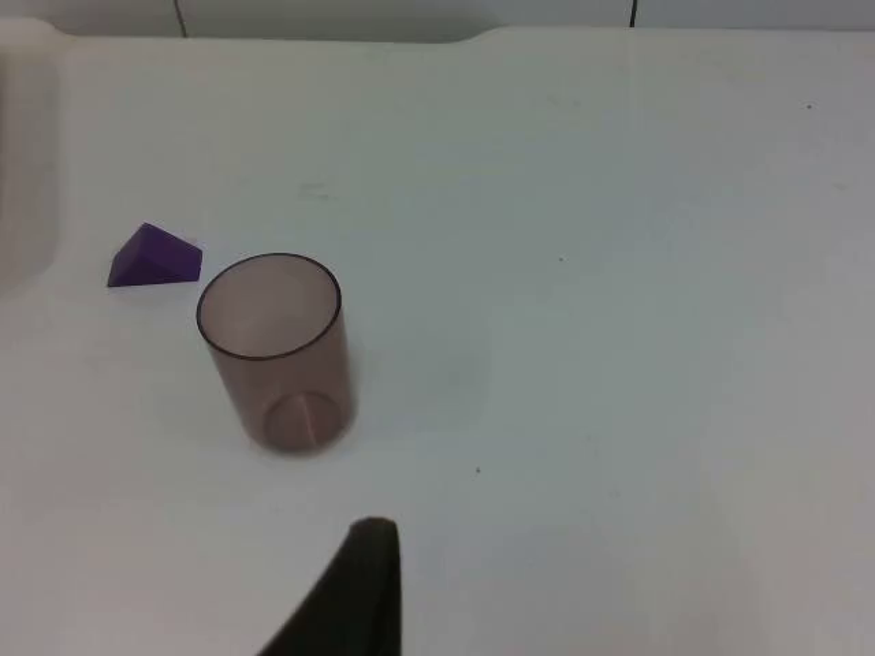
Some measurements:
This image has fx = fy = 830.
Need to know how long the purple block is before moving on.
Roughly 54 mm.
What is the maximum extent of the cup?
I'd guess 105 mm.
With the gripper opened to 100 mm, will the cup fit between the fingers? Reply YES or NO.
YES
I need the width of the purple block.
Roughly 38 mm.
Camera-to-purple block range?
530 mm from the camera.
